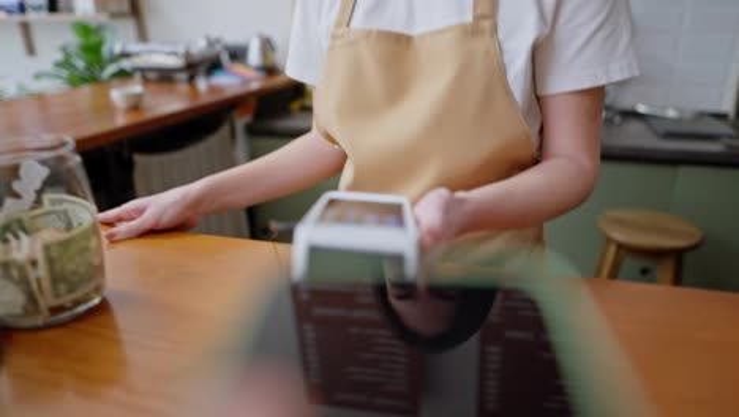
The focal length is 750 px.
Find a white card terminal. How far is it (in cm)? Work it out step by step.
Location: (357, 229)
Edges: (294, 234), (416, 228)
Size in pixels = sqrt((416 - 294)**2 + (234 - 228)**2) = 122 px
Real size ~ 9.6 cm
Depth = focal length * real size / size in pixels = 750 * 9.6 / 122 = 59.0 cm
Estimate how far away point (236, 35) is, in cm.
307.5
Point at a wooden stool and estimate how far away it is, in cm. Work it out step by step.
Location: (646, 242)
Edges: (607, 239), (700, 244)
Size in pixels = sqrt((700 - 607)**2 + (244 - 239)**2) = 93 px
Real size ~ 25.3 cm
Depth = focal length * real size / size in pixels = 750 * 25.3 / 93 = 204.0 cm
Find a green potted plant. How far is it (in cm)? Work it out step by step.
Location: (86, 57)
Edges: (37, 78), (111, 45)
Size in pixels = sqrt((111 - 37)**2 + (78 - 45)**2) = 81 px
Real size ~ 34.3 cm
Depth = focal length * real size / size in pixels = 750 * 34.3 / 81 = 317.6 cm
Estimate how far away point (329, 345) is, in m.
0.670
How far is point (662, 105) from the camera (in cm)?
258.6
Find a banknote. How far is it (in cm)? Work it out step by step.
Location: (75, 207)
Edges: (45, 195), (95, 220)
Size in pixels = sqrt((95 - 45)**2 + (220 - 195)**2) = 56 px
Real size ~ 6.7 cm
Depth = focal length * real size / size in pixels = 750 * 6.7 / 56 = 89.7 cm
